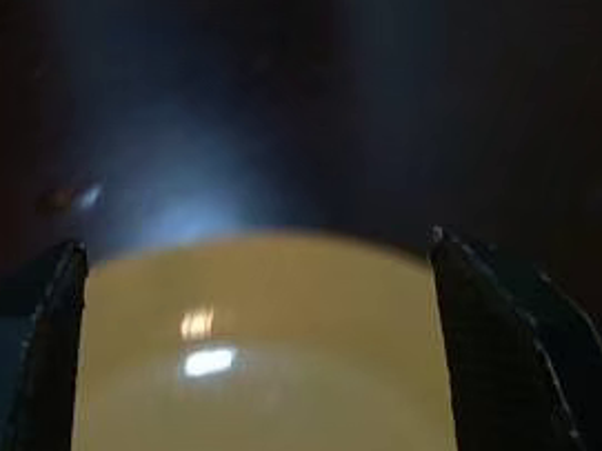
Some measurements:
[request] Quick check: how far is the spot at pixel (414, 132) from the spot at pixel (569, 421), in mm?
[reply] 322 mm
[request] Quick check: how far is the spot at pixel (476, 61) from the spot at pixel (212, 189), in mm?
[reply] 144 mm
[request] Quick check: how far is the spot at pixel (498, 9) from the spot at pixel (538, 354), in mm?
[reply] 406 mm
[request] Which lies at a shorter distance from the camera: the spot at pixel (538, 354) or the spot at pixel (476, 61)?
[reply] the spot at pixel (538, 354)
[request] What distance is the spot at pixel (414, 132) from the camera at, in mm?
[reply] 396 mm
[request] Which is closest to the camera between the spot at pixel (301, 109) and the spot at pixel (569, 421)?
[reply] the spot at pixel (569, 421)
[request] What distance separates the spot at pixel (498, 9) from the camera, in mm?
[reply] 465 mm
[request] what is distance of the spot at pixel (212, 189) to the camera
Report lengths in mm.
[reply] 378 mm
